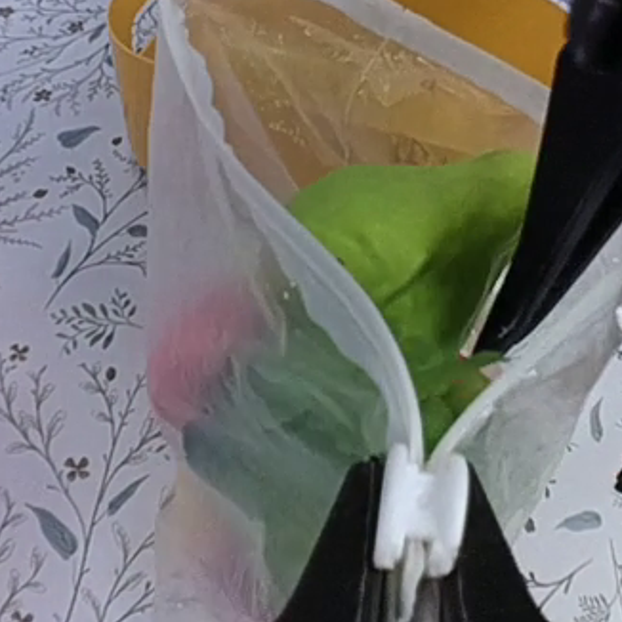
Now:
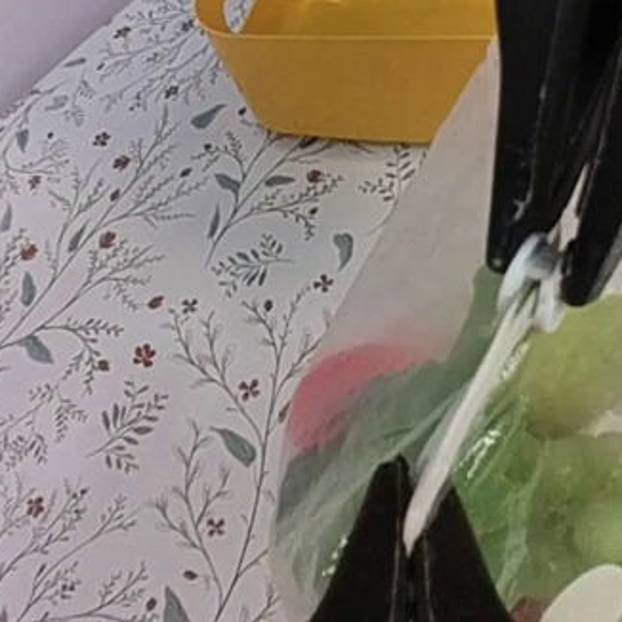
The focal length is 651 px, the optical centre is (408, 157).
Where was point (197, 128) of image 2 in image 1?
[63, 146]
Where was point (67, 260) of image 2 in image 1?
out of view
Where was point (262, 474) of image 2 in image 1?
[82, 571]
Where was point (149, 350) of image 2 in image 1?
out of view
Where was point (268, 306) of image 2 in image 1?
[110, 375]
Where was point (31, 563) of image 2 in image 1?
out of view
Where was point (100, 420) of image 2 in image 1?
out of view
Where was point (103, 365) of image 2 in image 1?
out of view
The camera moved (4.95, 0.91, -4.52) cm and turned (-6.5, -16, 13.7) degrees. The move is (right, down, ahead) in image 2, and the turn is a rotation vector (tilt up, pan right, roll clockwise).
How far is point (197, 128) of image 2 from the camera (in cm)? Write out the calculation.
Same point in image 1: (63, 146)
Lens distortion: too large to triangulate
Depth ≈ 50.7 cm
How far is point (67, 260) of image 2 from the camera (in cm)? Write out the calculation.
Same point in image 1: out of view, so can't triangulate
Depth ≈ 44.0 cm
